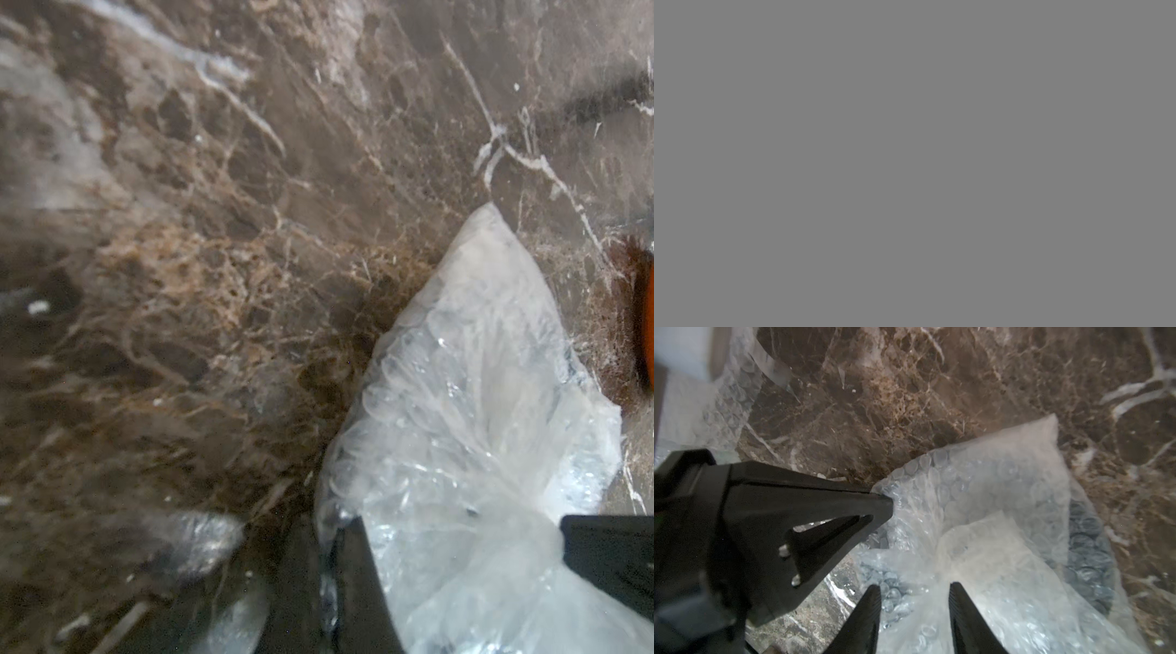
- Lining up with the black plate at (1088, 553) — what's the left/right and up/down move for the gripper? Round it.
- Right: 10 cm / up: 1 cm.
- Forward distance along the gripper's axis, fingertips to the black plate at (1088, 553)? Round it.
- 2 cm.
